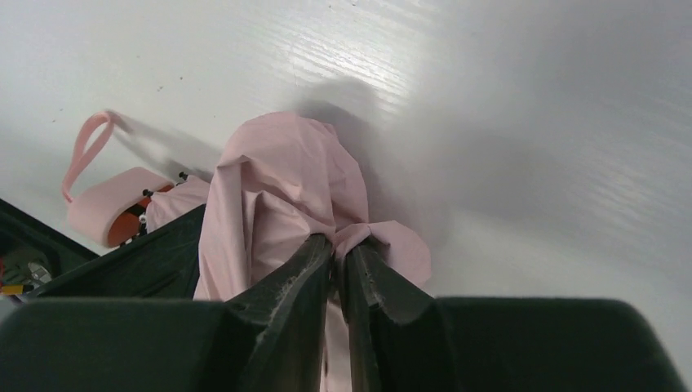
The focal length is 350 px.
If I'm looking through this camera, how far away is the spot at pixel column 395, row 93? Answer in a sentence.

From the lens, the spot at pixel column 395, row 93 is about 15.4 cm away.

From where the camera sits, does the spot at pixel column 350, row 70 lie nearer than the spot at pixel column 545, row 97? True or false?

false

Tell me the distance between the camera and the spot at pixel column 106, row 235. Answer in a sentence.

Relative to the camera, the spot at pixel column 106, row 235 sits at a depth of 18.1 cm.

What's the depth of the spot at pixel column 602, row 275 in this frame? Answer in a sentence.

The depth of the spot at pixel column 602, row 275 is 16.3 cm.

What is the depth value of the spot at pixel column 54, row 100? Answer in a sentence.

The camera depth at the spot at pixel column 54, row 100 is 23.5 cm.

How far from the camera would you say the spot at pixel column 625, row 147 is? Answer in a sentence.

Relative to the camera, the spot at pixel column 625, row 147 sits at a depth of 13.4 cm.

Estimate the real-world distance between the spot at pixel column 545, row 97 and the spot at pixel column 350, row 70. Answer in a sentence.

Measured in 3D, the distance from the spot at pixel column 545, row 97 to the spot at pixel column 350, row 70 is 8.0 cm.

